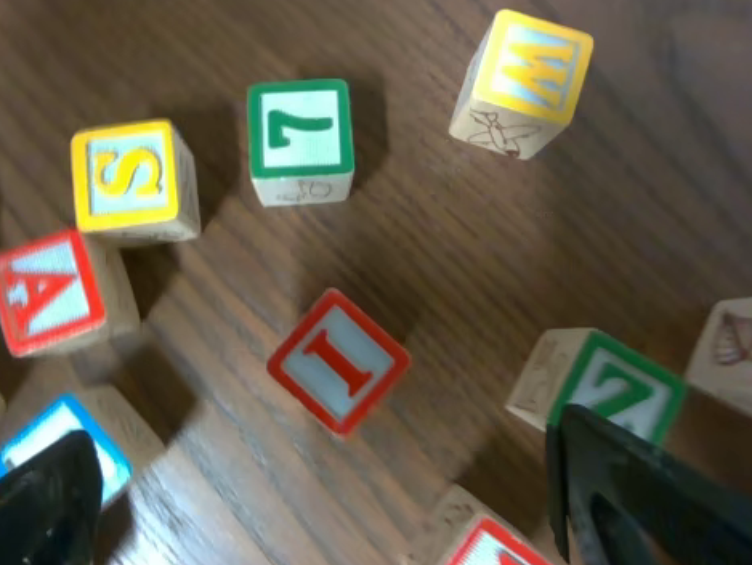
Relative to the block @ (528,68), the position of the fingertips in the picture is lower.
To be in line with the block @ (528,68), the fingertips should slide 6.3 centimetres to the right.
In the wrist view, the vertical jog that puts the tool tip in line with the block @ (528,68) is 6.3 centimetres up.
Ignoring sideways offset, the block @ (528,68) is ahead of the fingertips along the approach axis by 9.3 centimetres.
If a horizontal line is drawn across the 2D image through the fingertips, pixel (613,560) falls below it.
